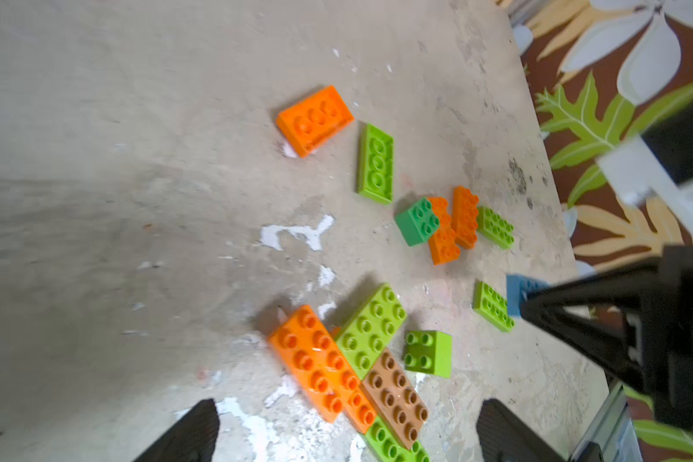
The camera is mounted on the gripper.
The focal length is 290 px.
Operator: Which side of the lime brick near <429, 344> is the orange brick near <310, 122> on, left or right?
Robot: left
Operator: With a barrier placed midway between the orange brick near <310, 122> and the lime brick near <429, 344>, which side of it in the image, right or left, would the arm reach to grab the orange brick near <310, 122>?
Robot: left
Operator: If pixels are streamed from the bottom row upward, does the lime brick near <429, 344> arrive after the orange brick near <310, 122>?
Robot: no
